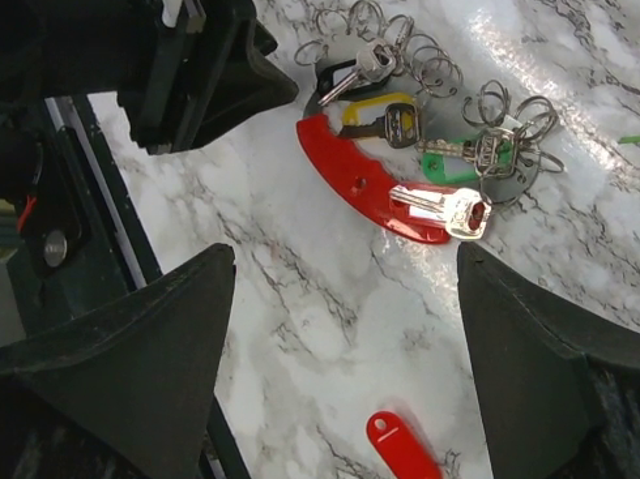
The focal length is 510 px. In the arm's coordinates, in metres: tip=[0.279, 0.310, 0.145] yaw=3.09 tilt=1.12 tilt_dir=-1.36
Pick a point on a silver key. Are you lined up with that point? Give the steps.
Silver key: pixel (376, 60)
Where the gripper would land if lowered straight down: (471, 265)
Gap right in the image ≈ -0.045 m
Gap up in the image ≈ 0.115 m
Image right, in the arm's axes = (cos(yaw), sin(yaw)) = (cos(3.09), sin(3.09)) = (-0.999, 0.052)
Image up, in the arm's axes = (-sin(yaw), cos(yaw)) = (-0.052, -0.999)
Move = gap right × image right + gap up × image up = -0.045 × (-0.999, 0.052) + 0.115 × (-0.052, -0.999) = (0.039, -0.117) m
Target = tip + move = (0.279, 0.310) + (0.039, -0.117) = (0.318, 0.193) m
Length of the move = √(0.039² + (-0.117)²) = 0.123 m
Lined up (within 0.02 m)? 0.123 ≥ 0.02, so no
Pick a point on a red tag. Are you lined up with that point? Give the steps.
Red tag: pixel (391, 435)
Where the gripper would land if lowered straight down: (471, 265)
Gap right in the image ≈ -0.044 m
Gap up in the image ≈ -0.085 m
Image right, in the arm's axes = (cos(yaw), sin(yaw)) = (cos(3.09), sin(3.09)) = (-0.999, 0.052)
Image up, in the arm's axes = (-sin(yaw), cos(yaw)) = (-0.052, -0.999)
Move = gap right × image right + gap up × image up = -0.044 × (-0.999, 0.052) + (-0.085) × (-0.052, -0.999) = (0.048, 0.083) m
Target = tip + move = (0.279, 0.310) + (0.048, 0.083) = (0.327, 0.393) m
Length of the move = √(0.048² + 0.083²) = 0.096 m
Lined up (within 0.02 m)? 0.096 ≥ 0.02, so no
